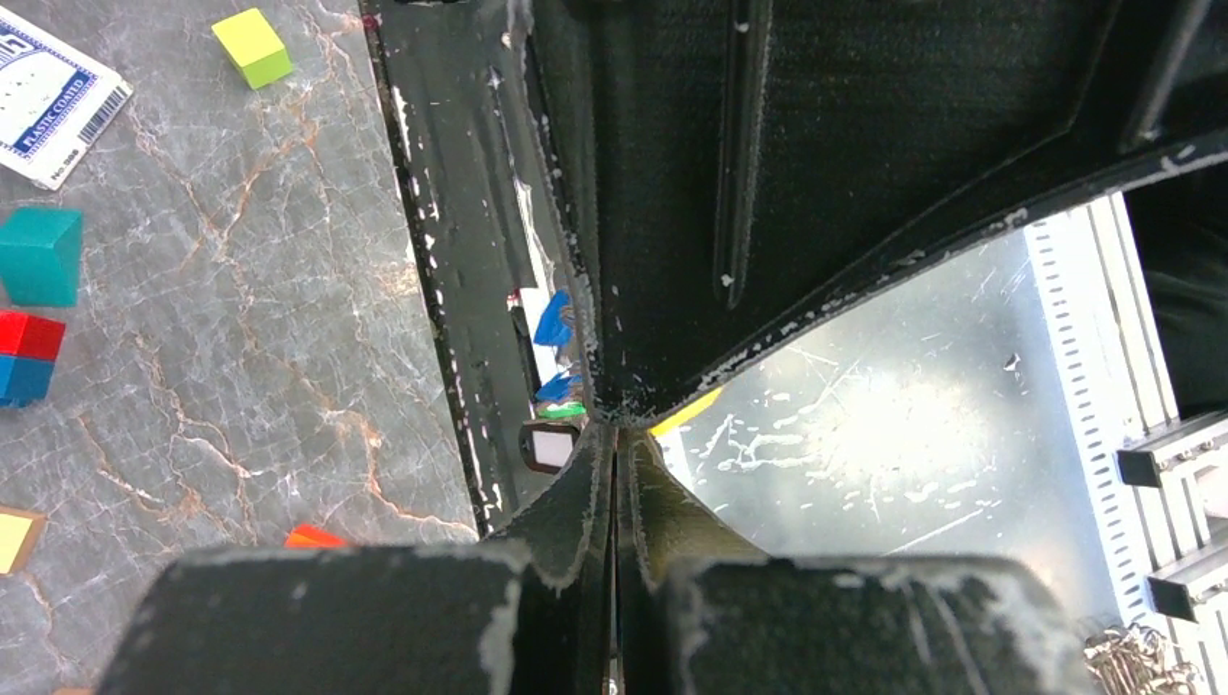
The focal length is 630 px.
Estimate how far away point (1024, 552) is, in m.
0.471
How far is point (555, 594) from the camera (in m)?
0.042
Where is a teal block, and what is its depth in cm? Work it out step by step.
Pixel: (39, 232)
Opposite edges: (41, 209), (41, 306)
Span in pixels = 306 - 209 = 97 px
Actual span ≈ 4.8 cm
Distance = focal length * actual span / span in pixels = 630 * 4.8 / 97 = 31.2 cm
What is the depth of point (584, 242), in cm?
9.0
